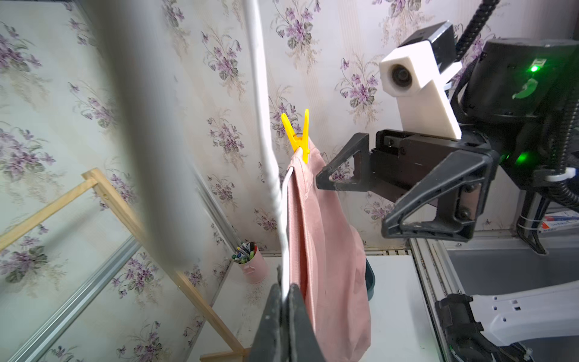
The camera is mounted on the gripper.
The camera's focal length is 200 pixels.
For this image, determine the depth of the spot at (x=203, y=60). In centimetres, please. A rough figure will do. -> Approx. 58 centimetres
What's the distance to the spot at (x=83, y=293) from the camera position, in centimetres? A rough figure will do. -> Approx. 46 centimetres
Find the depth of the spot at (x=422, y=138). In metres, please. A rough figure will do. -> Approx. 0.19 metres
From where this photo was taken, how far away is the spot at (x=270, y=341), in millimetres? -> Approx. 62 millimetres
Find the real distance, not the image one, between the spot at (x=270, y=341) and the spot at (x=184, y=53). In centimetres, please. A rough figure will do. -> Approx. 71 centimetres
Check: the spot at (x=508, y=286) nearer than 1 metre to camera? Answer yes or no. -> Yes
